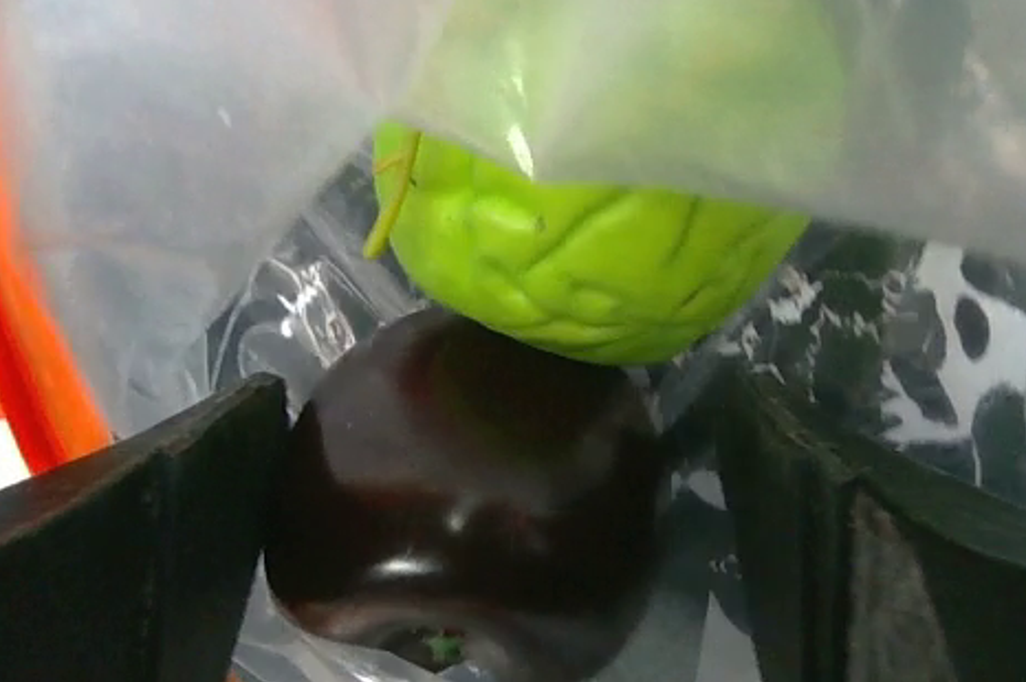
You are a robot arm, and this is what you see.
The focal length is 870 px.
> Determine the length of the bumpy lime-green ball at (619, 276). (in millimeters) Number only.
54
